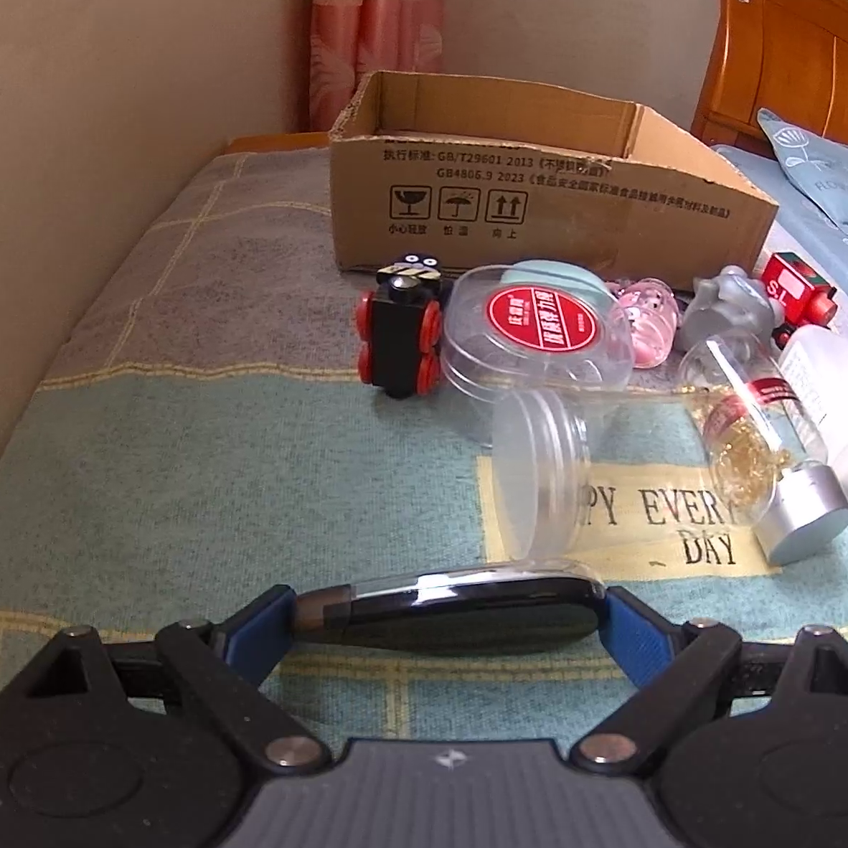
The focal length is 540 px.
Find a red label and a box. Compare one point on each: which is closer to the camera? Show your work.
Red label: at (537, 316), depth ~ 20.1 cm
Box: at (470, 171), depth ~ 23.2 cm
Compare the depths: 20.1 < 23.2
Answer: red label
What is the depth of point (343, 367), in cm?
22.9
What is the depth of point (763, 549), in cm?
17.5
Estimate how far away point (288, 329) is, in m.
0.241
